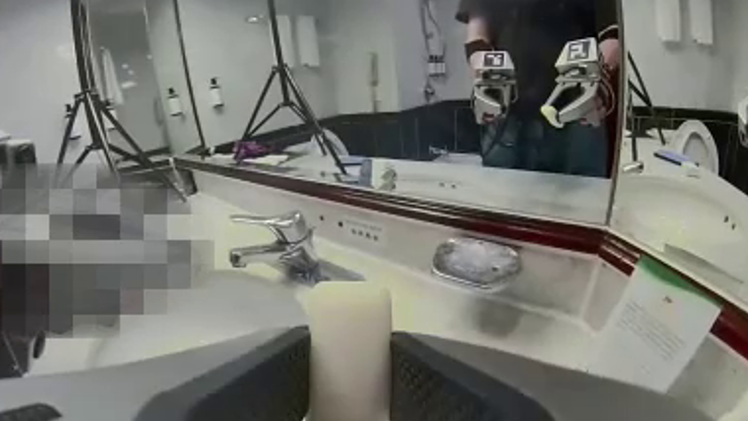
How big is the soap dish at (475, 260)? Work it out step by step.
True size ≈ 10.7 cm
Edges: (433, 255), (518, 272)
Size in the image = √((518 - 433)² + (272 - 255)²) = 87 px
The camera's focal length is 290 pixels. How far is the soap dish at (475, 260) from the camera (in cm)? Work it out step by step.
Distance = focal length × true size / size in the image = 290 × 10.7 / 87 = 35.7 cm
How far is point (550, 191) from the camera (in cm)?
69.8
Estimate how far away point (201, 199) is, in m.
0.996
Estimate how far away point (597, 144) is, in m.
0.742
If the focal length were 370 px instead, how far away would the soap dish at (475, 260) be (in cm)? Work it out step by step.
Distance = focal length × true size / size in the image = 370 × 10.7 / 87 = 45.5 cm
